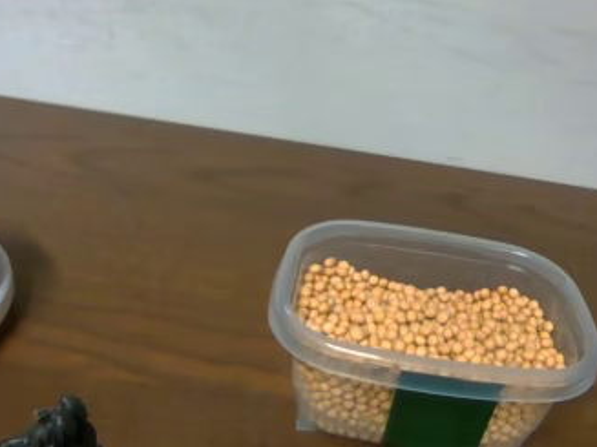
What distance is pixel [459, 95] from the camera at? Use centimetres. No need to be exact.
about 58 centimetres
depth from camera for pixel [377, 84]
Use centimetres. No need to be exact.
about 59 centimetres
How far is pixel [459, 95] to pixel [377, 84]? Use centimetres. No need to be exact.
about 8 centimetres
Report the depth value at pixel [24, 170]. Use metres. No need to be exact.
about 0.53 metres
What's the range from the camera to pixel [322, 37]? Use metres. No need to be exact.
about 0.57 metres
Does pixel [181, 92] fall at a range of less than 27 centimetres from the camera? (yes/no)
no
